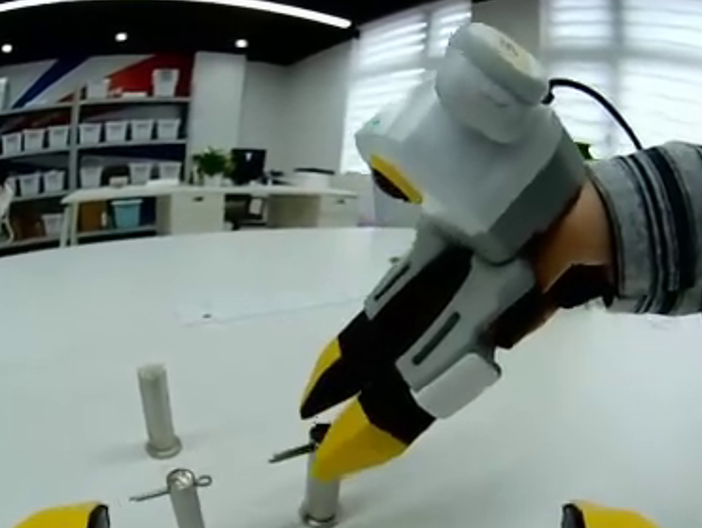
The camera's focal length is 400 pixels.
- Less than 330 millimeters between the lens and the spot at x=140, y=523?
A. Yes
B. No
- A. Yes
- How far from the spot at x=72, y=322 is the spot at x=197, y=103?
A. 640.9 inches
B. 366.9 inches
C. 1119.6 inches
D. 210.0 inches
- D. 210.0 inches
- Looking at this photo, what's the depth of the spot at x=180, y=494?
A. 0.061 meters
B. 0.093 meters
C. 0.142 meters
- C. 0.142 meters
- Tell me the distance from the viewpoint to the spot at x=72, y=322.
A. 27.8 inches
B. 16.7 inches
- B. 16.7 inches
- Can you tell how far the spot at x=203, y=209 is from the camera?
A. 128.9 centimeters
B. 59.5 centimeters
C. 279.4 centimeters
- C. 279.4 centimeters
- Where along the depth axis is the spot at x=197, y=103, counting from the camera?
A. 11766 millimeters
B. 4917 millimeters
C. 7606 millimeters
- B. 4917 millimeters
